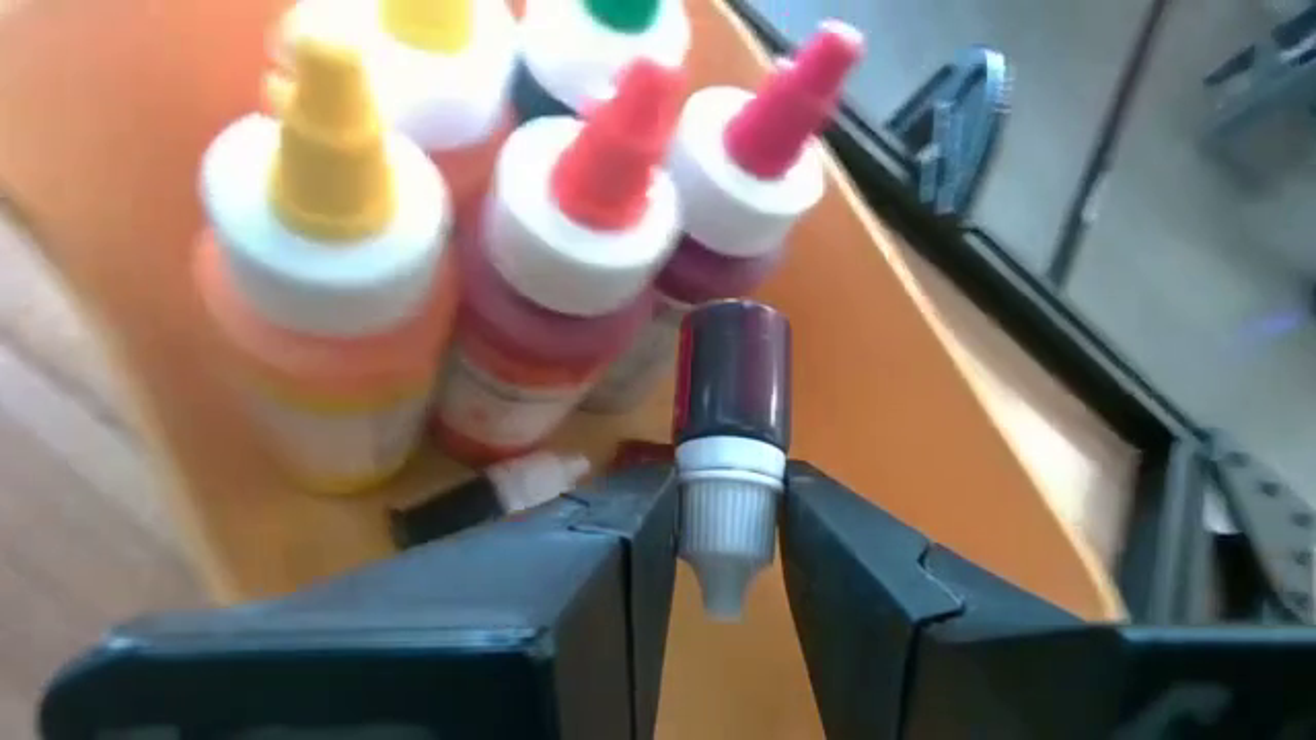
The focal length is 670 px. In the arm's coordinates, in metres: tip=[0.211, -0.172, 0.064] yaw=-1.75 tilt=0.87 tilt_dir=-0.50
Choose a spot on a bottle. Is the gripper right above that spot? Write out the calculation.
Bottle: pixel (724, 445)
Spot straight below the gripper: (735, 482)
Gap right in the picture ~ -0.007 m
Gap up in the picture ~ 0.002 m
Picture right, in the arm's axes = (cos(yaw), sin(yaw)) = (cos(-1.75), sin(-1.75)) = (-0.178, -0.984)
Picture up, in the arm's axes = (-sin(yaw), cos(yaw)) = (0.984, -0.178)
Move = gap right * picture right + gap up * picture up = -0.007 * (-0.178, -0.984) + 0.002 * (0.984, -0.178) = (0.003, 0.007) m
New position = tip + move = (0.211, -0.172) + (0.003, 0.007) = (0.214, -0.165) m
Length of the move = sqrt(0.003**2 + 0.007**2) = 0.008 m
Lined up (within 0.02 m)? 0.008 < 0.02, so yes
